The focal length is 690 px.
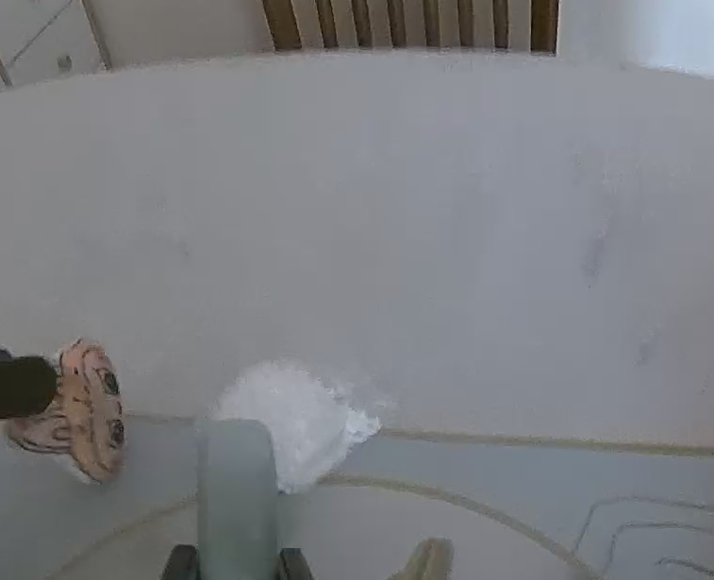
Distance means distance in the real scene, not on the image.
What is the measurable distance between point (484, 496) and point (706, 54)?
1126mm

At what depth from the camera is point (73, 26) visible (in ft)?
3.417

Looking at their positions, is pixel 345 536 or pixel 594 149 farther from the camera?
pixel 594 149

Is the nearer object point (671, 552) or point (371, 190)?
point (671, 552)

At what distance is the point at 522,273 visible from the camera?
0.994 feet

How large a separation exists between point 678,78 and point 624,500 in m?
0.315

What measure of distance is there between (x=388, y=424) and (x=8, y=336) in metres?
0.187

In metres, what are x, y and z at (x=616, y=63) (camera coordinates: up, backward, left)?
(0.154, -0.433, -0.176)

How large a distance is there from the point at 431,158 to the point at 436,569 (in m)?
0.223

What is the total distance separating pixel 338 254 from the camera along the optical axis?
1.051ft

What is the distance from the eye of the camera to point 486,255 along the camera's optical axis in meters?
0.312

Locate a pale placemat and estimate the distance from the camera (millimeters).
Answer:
[492,511], 224 millimeters

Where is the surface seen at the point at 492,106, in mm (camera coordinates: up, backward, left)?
(109, -401, -82)

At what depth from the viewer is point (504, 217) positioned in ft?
1.082

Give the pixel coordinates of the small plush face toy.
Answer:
(91, 422)

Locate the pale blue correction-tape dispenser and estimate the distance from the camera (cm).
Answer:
(238, 511), 12.6 cm

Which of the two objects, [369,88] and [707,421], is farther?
[369,88]

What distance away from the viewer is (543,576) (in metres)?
0.206

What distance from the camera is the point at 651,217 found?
1.063 ft

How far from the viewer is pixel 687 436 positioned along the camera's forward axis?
237mm

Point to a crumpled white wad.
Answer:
[304,422]
